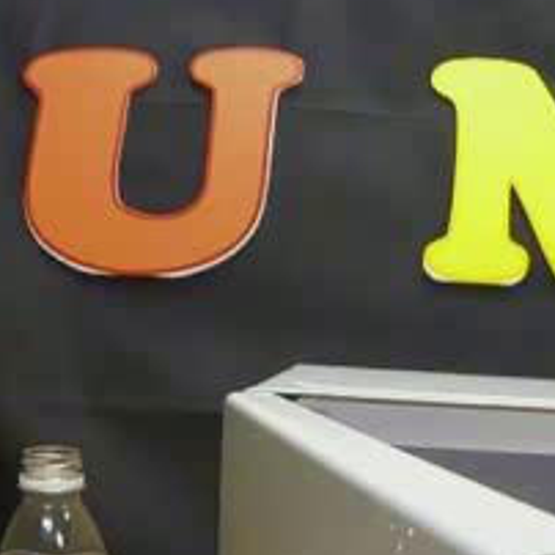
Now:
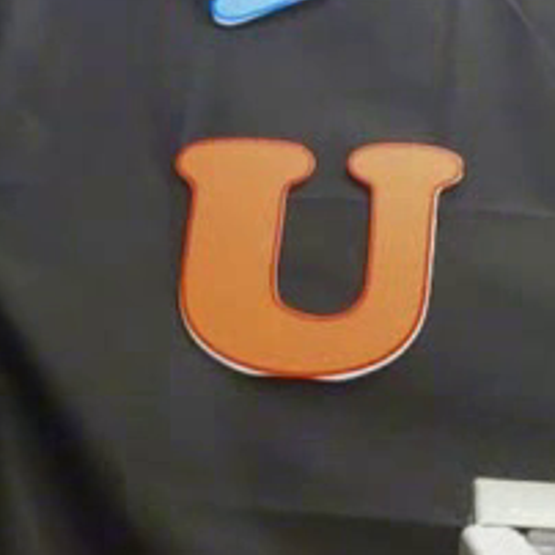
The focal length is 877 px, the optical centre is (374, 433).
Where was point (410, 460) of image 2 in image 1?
[251, 356]
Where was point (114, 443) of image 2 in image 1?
out of view
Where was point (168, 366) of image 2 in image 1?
[14, 269]
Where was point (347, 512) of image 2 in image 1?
[186, 407]
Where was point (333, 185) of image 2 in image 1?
[176, 89]
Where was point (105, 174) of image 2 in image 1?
out of view
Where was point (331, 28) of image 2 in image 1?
out of view
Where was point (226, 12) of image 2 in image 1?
out of view
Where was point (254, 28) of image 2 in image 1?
out of view
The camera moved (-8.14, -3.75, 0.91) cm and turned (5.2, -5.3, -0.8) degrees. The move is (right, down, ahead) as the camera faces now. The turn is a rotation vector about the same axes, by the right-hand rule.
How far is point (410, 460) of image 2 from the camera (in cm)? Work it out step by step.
Match in image 1: (251, 356)
Lens distortion: too large to triangulate
Depth ~ 85.9 cm
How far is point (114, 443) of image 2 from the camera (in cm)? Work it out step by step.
Match in image 1: out of view, so can't triangulate
Depth ~ 85.5 cm
